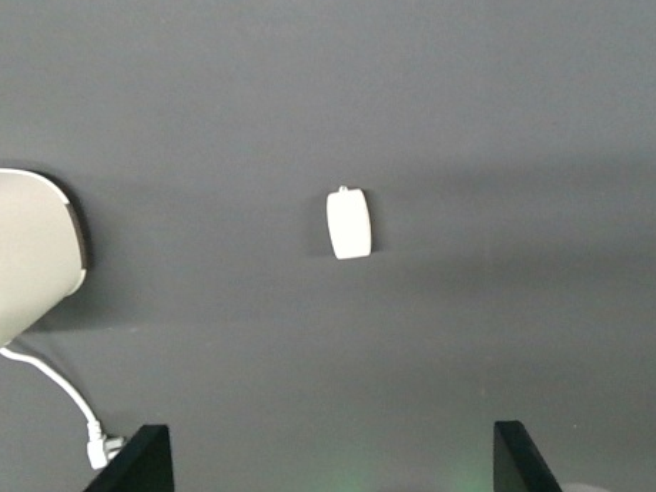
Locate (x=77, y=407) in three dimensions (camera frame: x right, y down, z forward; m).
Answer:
(-0.286, 0.185, 0.652)

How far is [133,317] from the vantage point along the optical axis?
601 mm

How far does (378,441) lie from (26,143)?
47.9 cm

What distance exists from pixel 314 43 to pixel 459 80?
0.13m

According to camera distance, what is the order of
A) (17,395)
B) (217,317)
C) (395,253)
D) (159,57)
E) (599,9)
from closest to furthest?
(599,9) → (159,57) → (395,253) → (217,317) → (17,395)

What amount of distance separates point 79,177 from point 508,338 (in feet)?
1.51

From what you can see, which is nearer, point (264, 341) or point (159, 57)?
point (159, 57)

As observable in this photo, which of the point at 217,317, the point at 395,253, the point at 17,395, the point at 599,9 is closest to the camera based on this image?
the point at 599,9

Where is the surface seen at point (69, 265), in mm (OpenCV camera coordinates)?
(-244, 19, 540)

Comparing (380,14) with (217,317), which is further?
(217,317)

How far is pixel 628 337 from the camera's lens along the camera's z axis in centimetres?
55.4

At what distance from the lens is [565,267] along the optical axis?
21.00 inches

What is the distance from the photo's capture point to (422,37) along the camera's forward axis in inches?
18.51

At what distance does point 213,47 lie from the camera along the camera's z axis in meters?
0.49

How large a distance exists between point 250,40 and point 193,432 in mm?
438

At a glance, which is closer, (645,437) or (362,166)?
(362,166)

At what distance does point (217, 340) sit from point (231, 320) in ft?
0.10

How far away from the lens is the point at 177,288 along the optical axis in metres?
0.58

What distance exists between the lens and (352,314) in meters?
0.57

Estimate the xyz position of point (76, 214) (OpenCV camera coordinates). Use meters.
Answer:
(-0.245, -0.031, 0.558)

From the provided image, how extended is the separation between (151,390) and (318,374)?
0.626ft

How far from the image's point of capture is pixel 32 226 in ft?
1.61

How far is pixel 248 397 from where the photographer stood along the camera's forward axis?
0.62 m
